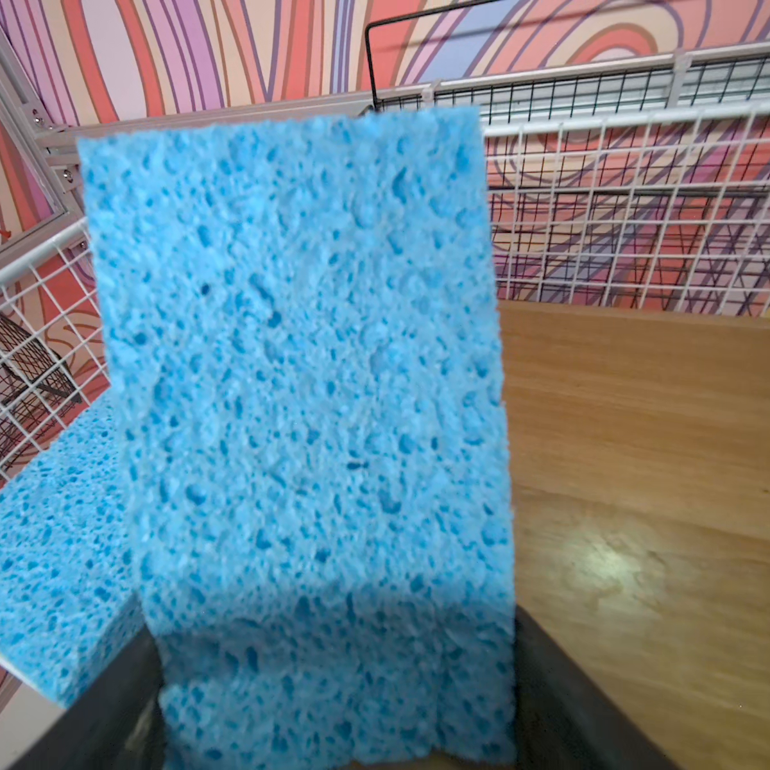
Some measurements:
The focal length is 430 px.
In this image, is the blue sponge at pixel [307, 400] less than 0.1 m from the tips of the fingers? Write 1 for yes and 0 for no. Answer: 1
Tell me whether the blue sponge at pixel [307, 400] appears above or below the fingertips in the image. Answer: above
